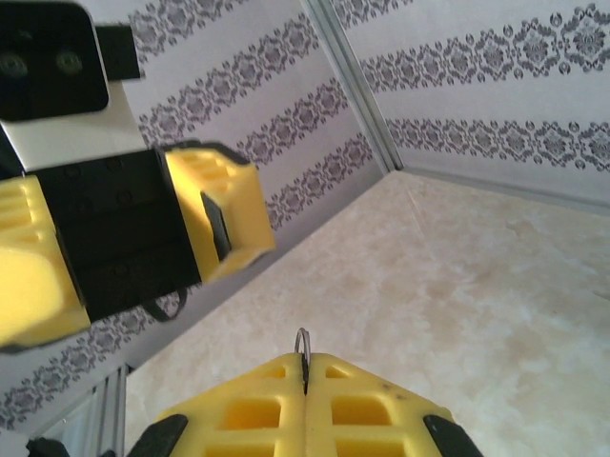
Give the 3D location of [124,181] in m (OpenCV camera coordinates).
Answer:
(-0.080, -0.023, 0.165)

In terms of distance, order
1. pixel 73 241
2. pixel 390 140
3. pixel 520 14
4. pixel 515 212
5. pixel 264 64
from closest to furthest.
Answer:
pixel 73 241, pixel 520 14, pixel 515 212, pixel 264 64, pixel 390 140

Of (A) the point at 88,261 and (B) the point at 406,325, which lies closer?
(A) the point at 88,261

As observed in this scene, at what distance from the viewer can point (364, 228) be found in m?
0.719

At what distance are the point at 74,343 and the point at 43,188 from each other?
2.294ft

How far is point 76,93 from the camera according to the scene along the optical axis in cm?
15.2

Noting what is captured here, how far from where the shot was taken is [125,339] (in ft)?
2.468

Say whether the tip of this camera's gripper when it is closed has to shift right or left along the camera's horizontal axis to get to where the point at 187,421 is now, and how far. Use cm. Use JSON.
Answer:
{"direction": "left", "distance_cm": 2.0}

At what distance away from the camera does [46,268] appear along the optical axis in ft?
0.291

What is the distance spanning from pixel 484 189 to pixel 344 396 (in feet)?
2.071

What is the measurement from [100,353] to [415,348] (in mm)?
622

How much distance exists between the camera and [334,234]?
0.756m

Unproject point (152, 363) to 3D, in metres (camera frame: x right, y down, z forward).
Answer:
(-0.294, 0.253, 0.720)

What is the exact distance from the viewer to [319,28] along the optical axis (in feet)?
2.399

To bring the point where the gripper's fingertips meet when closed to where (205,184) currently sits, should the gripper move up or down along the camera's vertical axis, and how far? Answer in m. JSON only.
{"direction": "up", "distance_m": 0.051}

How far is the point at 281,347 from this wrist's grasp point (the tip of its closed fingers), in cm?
49.9

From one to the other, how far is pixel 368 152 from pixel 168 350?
60.1 centimetres

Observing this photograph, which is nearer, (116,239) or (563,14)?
(116,239)

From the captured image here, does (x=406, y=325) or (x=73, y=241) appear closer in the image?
(x=73, y=241)

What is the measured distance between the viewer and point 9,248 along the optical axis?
0.296 feet

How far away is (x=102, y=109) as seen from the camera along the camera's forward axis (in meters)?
0.160

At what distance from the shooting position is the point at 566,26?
402 mm

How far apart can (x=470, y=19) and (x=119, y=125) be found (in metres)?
0.502

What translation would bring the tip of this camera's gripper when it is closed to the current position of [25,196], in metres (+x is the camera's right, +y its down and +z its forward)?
(-0.092, -0.047, 0.028)

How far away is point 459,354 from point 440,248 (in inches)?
7.47

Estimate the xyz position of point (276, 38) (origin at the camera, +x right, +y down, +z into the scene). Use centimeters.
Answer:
(-5.4, -37.3, 71.5)

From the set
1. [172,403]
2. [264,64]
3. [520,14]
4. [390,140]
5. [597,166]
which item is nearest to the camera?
[520,14]
